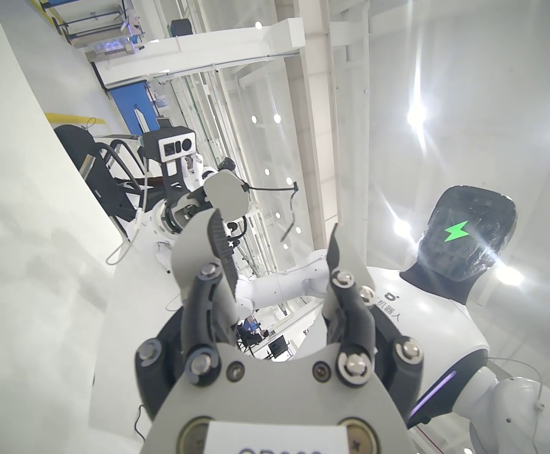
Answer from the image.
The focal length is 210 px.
extra camera distance pixel x=392, y=228 compared to pixel x=78, y=219 = 12.2 ft
depth to pixel x=209, y=38 = 12.6 ft
pixel x=450, y=38 depth value = 7.4 ft
line length pixel x=209, y=38 to pixel x=484, y=209 = 17.7 ft
sensor-to-pixel x=482, y=257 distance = 1.3 ft
range pixel x=482, y=257 to pixel x=78, y=219 = 2.7 ft
pixel x=484, y=209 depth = 1.3 ft
